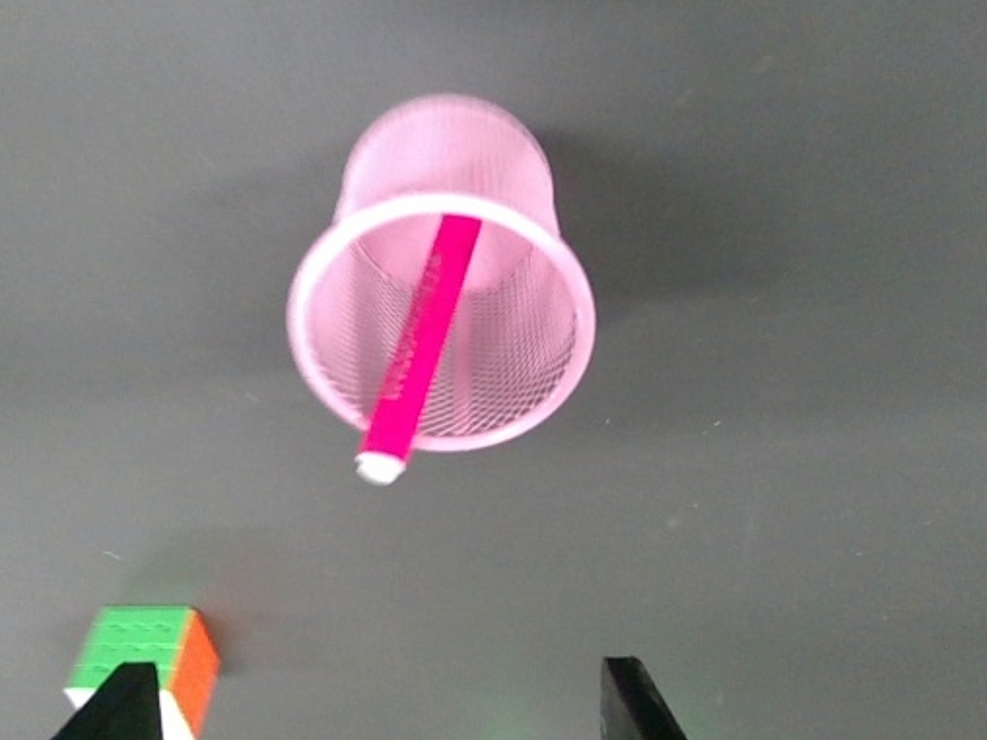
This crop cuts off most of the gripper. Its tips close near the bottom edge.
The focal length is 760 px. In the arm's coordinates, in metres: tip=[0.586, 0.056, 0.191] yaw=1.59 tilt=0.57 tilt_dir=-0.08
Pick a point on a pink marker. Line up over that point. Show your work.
Pink marker: at (383, 453)
Where the gripper would land: (411, 459)
Error right in the image ≈ -0.009 m
Error up in the image ≈ 0.004 m
Image right, in the arm's axes = (cos(yaw), sin(yaw)) = (cos(1.59), sin(1.59)) = (-0.019, 1.000)
Image up, in the arm's axes = (-sin(yaw), cos(yaw)) = (-1.000, -0.019)
Move = error right × image right + error up × image up = -0.009 × (-0.019, 1.000) + 0.004 × (-1.000, -0.019) = (-0.004, -0.009) m
Target = tip + move = (0.586, 0.056) + (-0.004, -0.009) = (0.582, 0.047) m
Distance to move = √((-0.004)² + (-0.009)²) = 0.010 m
Already lined up (within 0.02 m)? 0.010 < 0.02, so yes
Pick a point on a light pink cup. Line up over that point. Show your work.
Light pink cup: at (445, 154)
Where the gripper would land: (411, 459)
Error right in the image ≈ 0.008 m
Error up in the image ≈ 0.077 m
Image right, in the arm's axes = (cos(yaw), sin(yaw)) = (cos(1.59), sin(1.59)) = (-0.019, 1.000)
Image up, in the arm's axes = (-sin(yaw), cos(yaw)) = (-1.000, -0.019)
Move = error right × image right + error up × image up = 0.008 × (-0.019, 1.000) + 0.077 × (-1.000, -0.019) = (-0.077, 0.007) m
Target = tip + move = (0.586, 0.056) + (-0.077, 0.007) = (0.509, 0.063) m
Distance to move = √((-0.077)² + 0.007²) = 0.077 m
Already lined up (within 0.02 m)? 0.077 ≥ 0.02, so no
